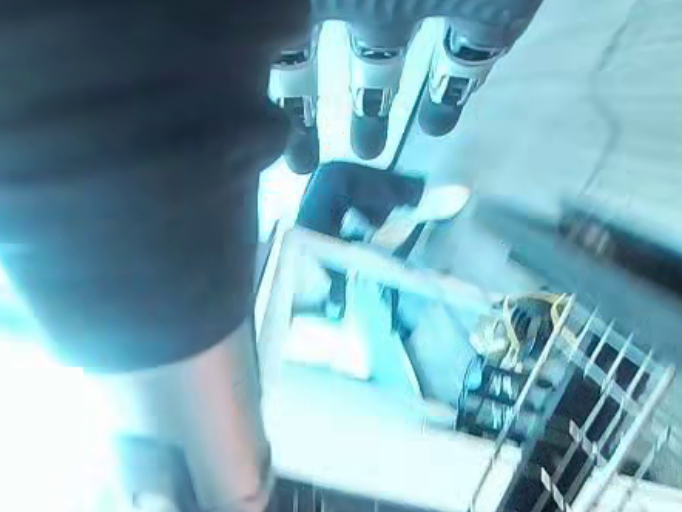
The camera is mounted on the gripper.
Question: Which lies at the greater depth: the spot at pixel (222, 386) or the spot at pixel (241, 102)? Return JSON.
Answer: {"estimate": "spot at pixel (222, 386)"}

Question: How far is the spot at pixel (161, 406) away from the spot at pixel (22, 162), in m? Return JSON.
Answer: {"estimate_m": 0.058}

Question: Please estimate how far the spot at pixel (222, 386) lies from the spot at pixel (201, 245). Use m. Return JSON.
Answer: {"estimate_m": 0.047}

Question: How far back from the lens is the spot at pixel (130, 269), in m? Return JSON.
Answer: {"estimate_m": 0.068}

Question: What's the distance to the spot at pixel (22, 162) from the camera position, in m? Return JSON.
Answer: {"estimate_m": 0.053}

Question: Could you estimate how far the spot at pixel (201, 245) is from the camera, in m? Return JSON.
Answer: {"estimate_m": 0.070}

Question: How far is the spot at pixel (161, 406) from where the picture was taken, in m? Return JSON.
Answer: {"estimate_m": 0.094}

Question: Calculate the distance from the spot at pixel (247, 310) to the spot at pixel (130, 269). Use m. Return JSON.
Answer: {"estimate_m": 0.029}

